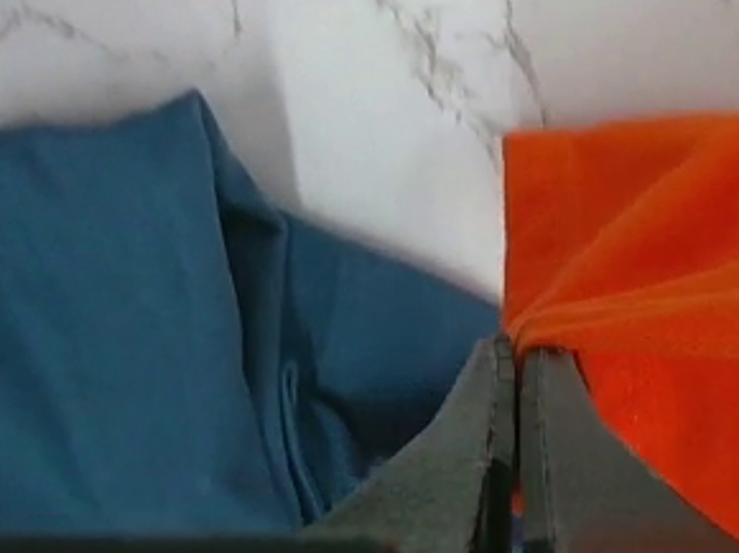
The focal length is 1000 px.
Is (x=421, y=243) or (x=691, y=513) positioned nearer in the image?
(x=691, y=513)

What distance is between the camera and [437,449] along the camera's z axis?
10.1cm

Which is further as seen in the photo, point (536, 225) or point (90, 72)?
point (90, 72)

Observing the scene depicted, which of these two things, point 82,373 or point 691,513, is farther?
point 82,373

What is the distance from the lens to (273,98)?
274 millimetres

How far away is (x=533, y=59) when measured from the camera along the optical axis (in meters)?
0.26

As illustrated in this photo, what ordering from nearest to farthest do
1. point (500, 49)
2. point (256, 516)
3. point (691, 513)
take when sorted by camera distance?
1. point (691, 513)
2. point (256, 516)
3. point (500, 49)

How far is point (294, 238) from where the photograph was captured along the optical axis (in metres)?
0.26

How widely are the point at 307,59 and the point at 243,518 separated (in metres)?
0.12

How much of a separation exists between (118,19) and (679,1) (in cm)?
15.1

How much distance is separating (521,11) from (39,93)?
0.14 meters

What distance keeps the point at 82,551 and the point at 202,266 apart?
0.20 metres

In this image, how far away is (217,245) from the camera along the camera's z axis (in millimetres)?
234

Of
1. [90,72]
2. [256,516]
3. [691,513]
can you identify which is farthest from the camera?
[90,72]

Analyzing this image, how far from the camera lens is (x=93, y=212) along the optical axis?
0.792 feet

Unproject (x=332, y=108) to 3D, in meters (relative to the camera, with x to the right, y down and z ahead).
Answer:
(-0.009, -0.045, 0.270)

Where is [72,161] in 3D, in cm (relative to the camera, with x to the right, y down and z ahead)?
(-6.7, -2.7, 24.1)

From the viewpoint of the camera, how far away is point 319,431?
260 mm

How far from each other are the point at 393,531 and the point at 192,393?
15.9 centimetres

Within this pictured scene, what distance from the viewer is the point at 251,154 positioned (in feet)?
0.91

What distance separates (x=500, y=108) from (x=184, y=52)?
0.09 m

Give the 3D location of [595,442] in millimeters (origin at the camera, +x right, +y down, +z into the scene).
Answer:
(23, 17, 102)

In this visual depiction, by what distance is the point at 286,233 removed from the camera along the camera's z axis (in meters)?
0.26
